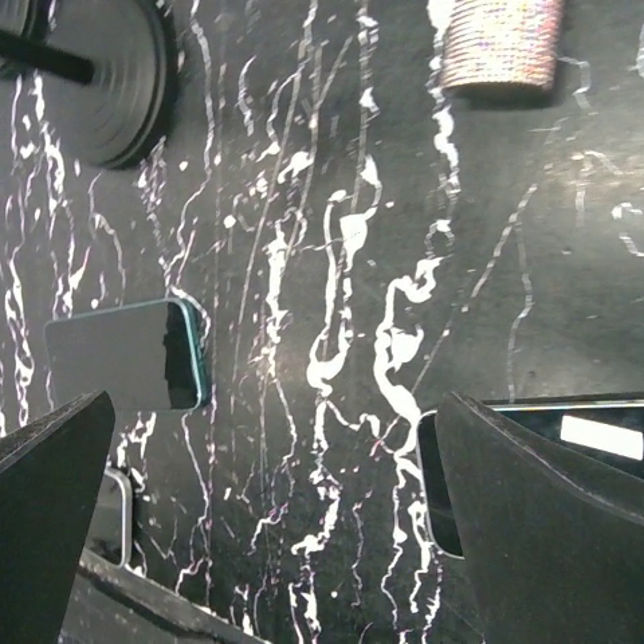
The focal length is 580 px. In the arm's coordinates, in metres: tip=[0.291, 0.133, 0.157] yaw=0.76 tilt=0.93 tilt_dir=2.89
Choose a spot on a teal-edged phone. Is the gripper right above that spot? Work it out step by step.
Teal-edged phone: pixel (122, 352)
Going straight down, the gripper lands at: (459, 342)
Error right in the image: about -0.227 m
Error up in the image: about -0.026 m
Image right, in the arm's axes = (cos(yaw), sin(yaw)) = (cos(0.76), sin(0.76)) = (0.725, 0.689)
Image up, in the arm's axes = (-sin(yaw), cos(yaw)) = (-0.689, 0.725)
Move = error right * image right + error up * image up = -0.227 * (0.725, 0.689) + (-0.026) * (-0.689, 0.725) = (-0.147, -0.175) m
Target = tip + move = (0.291, 0.133) + (-0.147, -0.175) = (0.144, -0.042) m
Distance to move = sqrt((-0.147)^2 + (-0.175)^2) = 0.229 m
Lined up (within 0.02 m)? 0.229 >= 0.02, so no
